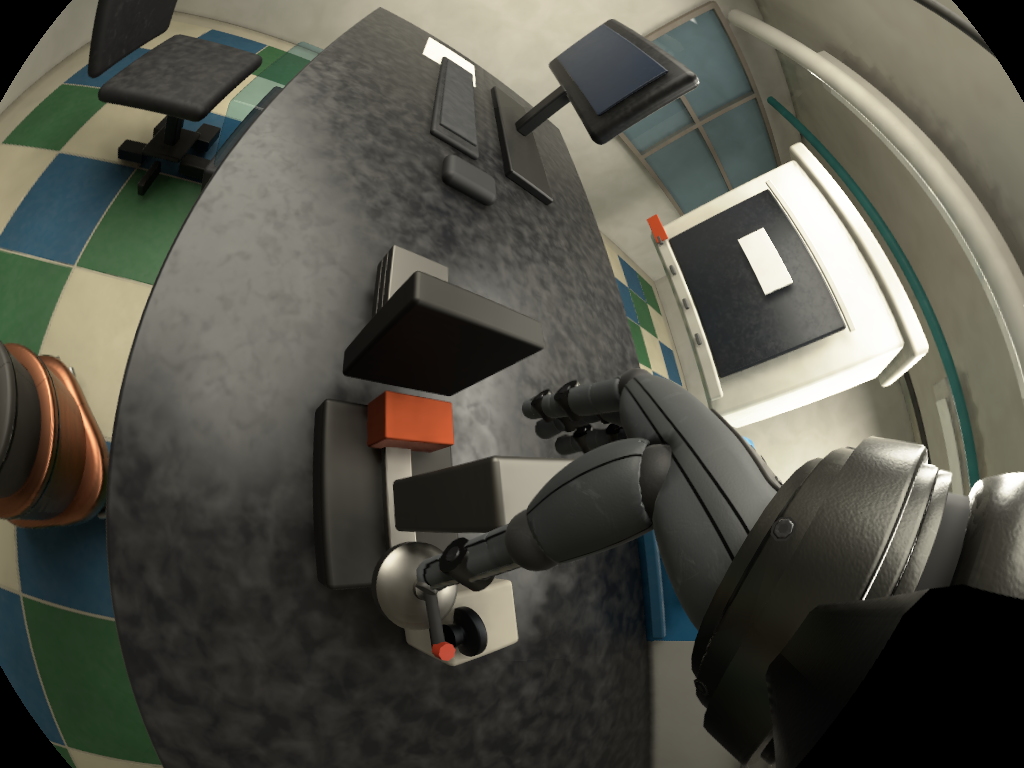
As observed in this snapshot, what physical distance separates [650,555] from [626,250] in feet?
16.010

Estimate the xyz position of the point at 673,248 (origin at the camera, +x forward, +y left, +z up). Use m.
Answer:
(2.389, -1.248, 1.047)

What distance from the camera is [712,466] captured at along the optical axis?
0.063 meters

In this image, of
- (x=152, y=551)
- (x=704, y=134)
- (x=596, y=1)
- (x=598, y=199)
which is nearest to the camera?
(x=152, y=551)

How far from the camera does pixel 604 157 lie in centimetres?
325.7

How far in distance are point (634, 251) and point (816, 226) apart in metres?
3.370

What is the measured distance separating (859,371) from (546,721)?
257.3cm

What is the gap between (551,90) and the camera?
8.101 ft

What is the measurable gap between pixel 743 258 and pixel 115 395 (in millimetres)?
3355

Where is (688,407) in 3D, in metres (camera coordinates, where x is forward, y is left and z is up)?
(0.084, -0.046, -0.006)

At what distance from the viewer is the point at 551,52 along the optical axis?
2.081 metres

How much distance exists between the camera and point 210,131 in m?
0.954

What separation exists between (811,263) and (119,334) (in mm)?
3512

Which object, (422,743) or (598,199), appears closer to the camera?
(422,743)

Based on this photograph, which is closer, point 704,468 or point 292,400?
point 704,468

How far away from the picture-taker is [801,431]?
3.550 m

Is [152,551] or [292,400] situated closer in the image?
[152,551]

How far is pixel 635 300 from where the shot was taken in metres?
4.424

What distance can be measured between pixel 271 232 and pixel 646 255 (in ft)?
17.816

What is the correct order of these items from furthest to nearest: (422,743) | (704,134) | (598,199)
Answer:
(598,199)
(704,134)
(422,743)

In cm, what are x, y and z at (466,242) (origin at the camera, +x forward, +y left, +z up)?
(80.5, 11.1, 34.4)

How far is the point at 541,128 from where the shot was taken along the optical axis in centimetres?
167.2

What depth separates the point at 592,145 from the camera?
3104 mm
